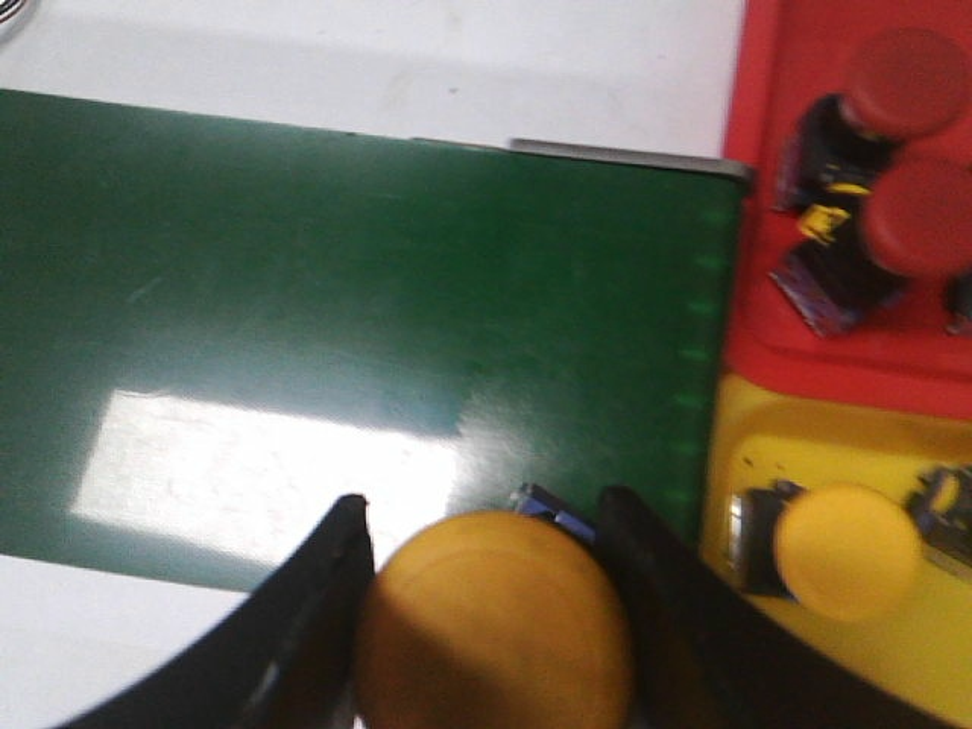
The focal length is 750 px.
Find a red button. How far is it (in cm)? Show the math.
Location: (916, 219)
Opposite edges: (916, 158), (916, 277)
Span in the image = 277 - 158 = 119 px
True span ~ 3.6 cm
Distance from the camera = focal length * true span / span in the image = 750 * 3.6 / 119 = 22.7 cm
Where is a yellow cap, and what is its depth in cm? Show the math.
Location: (845, 542)
Opposite edges: (824, 615), (867, 488)
Span in the image = sqrt((867 - 824)**2 + (615 - 488)**2) = 134 px
True span ~ 3.6 cm
Distance from the camera = focal length * true span / span in the image = 750 * 3.6 / 134 = 20.1 cm
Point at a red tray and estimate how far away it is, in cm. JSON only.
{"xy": [775, 342], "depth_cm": 28.9}
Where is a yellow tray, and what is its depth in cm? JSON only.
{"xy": [913, 652], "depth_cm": 26.7}
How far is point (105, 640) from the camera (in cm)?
28.3
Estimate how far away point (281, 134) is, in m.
0.244
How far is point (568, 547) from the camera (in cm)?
9.8
